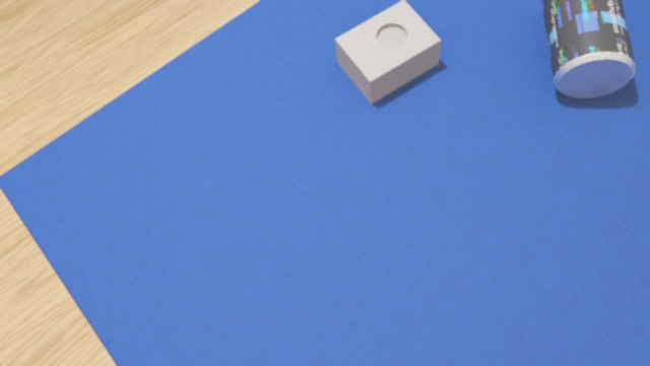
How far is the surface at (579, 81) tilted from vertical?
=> Around 0°.
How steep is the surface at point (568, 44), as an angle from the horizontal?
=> Around 48°.
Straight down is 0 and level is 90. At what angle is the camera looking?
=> Around 26°.
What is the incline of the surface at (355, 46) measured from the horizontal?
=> Around 0°.
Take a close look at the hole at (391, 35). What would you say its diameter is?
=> Around 1.2 inches.
